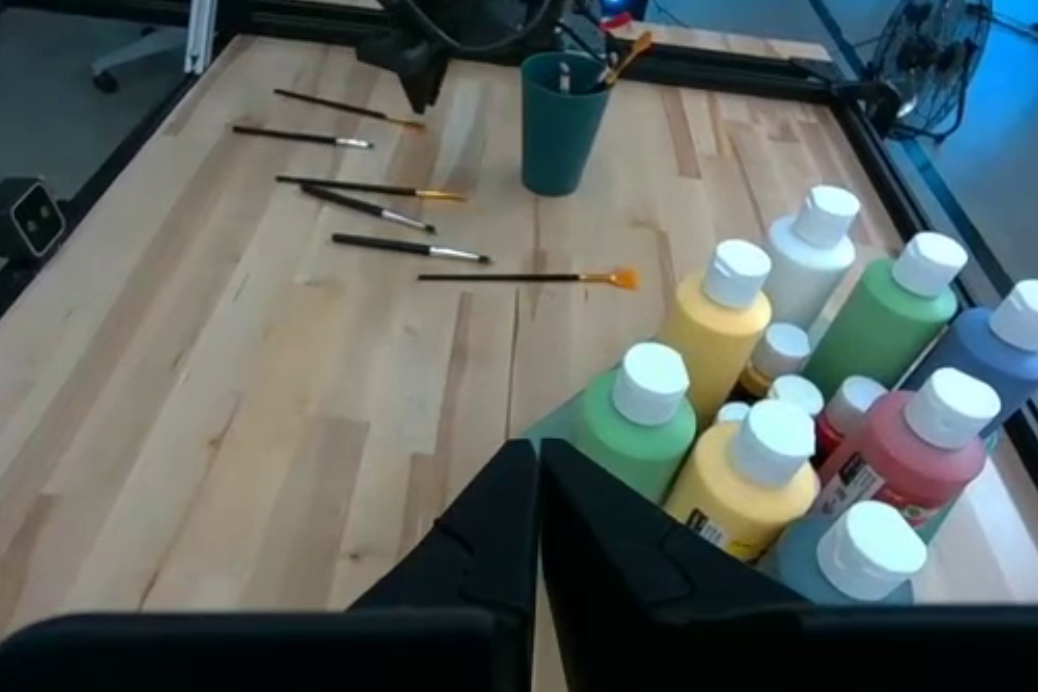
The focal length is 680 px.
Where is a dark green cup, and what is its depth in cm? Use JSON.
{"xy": [561, 115], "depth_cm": 56.3}
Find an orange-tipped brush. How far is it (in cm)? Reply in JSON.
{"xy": [621, 279], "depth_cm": 55.6}
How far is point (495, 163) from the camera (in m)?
0.657
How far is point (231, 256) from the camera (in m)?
0.533
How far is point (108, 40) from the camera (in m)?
2.514
